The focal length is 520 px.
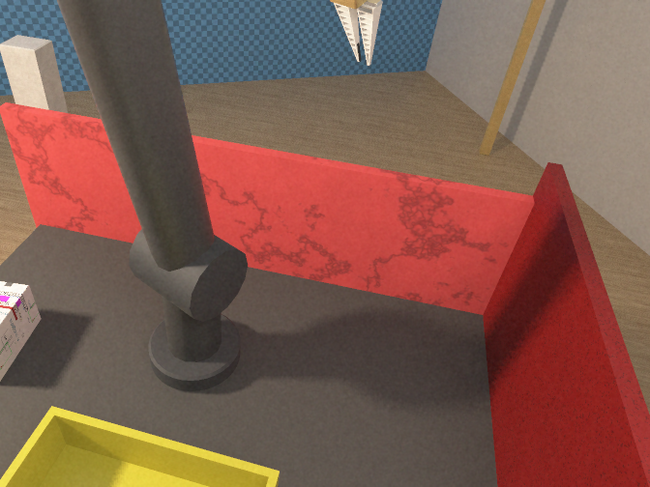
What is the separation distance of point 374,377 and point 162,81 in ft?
1.83

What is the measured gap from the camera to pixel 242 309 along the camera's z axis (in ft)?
2.95

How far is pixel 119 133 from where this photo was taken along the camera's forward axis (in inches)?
19.01

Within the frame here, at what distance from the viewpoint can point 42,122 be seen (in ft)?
2.80

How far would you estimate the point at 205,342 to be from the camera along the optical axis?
0.75 m

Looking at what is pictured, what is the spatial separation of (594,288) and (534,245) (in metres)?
0.19

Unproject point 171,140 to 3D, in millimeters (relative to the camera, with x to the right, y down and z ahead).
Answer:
(-151, -101, 504)

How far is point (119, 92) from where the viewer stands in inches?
17.60

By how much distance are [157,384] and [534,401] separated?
0.52 m

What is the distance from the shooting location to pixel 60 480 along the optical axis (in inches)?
25.25

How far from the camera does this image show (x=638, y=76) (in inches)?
98.39

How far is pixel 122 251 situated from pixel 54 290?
14.2cm

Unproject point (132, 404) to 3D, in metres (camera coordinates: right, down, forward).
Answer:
(-0.279, 0.233, 0.737)

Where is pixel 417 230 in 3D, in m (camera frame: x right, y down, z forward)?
(0.151, -0.022, 0.866)

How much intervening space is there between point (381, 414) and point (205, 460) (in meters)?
0.28

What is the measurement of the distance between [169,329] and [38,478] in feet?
0.79

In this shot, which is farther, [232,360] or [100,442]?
[232,360]

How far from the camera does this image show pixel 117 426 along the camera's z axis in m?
0.63

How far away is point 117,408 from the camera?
0.73 metres
